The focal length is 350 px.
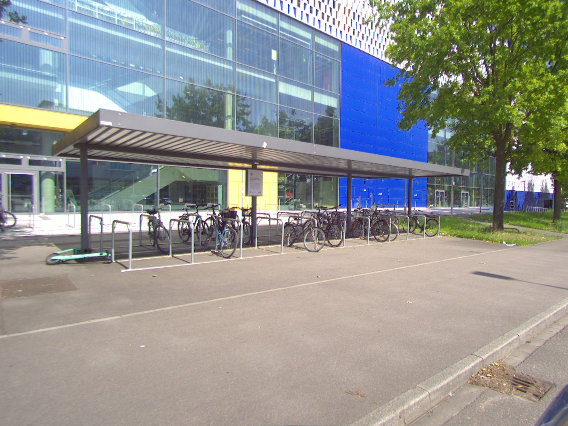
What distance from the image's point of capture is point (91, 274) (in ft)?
20.3

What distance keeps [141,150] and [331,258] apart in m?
4.96

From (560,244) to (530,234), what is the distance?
334 centimetres

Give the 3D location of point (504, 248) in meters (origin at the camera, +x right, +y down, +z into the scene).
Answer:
(7.24, 1.12, 11.34)

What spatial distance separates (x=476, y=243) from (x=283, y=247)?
301 inches

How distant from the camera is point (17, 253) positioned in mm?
8214

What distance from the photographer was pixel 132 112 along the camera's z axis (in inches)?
221

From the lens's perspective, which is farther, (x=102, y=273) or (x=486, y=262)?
(x=486, y=262)

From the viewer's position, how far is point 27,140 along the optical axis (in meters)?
18.6

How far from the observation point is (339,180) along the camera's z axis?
32571 mm

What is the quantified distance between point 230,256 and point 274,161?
11.3 feet

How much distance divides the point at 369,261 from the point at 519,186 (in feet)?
237

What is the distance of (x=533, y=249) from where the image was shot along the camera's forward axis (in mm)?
11398

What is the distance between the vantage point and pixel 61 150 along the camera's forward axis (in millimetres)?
8690

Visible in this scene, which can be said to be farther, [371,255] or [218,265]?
[371,255]

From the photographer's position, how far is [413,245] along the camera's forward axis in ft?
36.1

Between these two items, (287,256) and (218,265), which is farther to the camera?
(287,256)

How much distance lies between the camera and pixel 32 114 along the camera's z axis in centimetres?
1781

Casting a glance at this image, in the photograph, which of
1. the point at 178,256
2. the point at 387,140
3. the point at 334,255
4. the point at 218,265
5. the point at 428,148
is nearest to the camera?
the point at 218,265

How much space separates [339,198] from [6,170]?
947 inches

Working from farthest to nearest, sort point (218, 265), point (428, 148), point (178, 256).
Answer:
1. point (428, 148)
2. point (178, 256)
3. point (218, 265)

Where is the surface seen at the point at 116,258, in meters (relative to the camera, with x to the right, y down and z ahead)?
(-3.64, 0.95, 7.83)

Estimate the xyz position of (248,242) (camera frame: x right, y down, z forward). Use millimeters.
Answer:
(-1015, 844, 10327)
